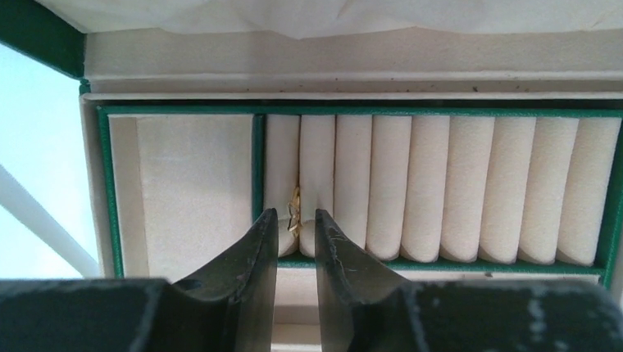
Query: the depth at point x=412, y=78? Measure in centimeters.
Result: 13.7
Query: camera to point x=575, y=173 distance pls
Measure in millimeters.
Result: 147
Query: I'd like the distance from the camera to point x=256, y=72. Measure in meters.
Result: 0.137
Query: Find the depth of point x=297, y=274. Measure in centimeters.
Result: 16.7
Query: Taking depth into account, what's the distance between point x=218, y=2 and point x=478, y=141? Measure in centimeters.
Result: 11.1
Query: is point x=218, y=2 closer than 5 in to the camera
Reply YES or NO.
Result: YES.
